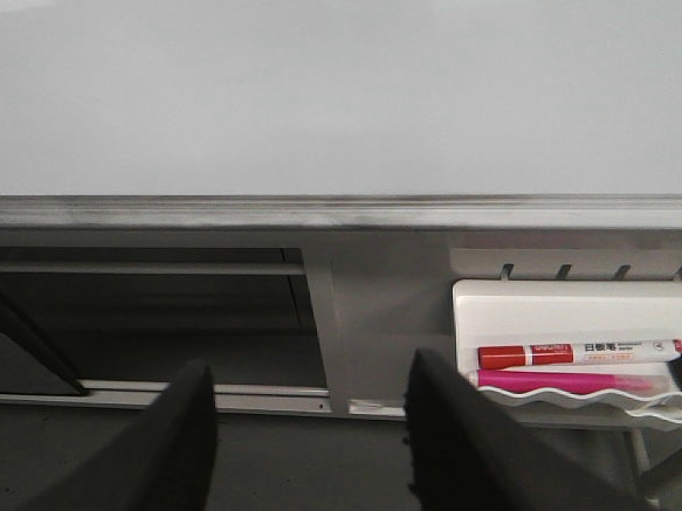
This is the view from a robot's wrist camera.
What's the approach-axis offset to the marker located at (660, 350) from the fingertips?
Estimated 10.0 inches.
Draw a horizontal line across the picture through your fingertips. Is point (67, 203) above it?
Yes.
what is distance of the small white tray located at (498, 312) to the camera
About 16.9 inches from the camera.
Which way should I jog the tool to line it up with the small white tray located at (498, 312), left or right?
Right for the small white tray located at (498, 312).
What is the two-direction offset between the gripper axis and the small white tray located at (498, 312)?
Move the gripper 5.6 inches right and 5.1 inches down.
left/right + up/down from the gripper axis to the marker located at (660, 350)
The alignment correction needed for the marker located at (660, 350) in the tool frame is 9.8 inches right and 5.7 inches down.
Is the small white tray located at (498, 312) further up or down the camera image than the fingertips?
In the camera image, the small white tray located at (498, 312) appears further up.
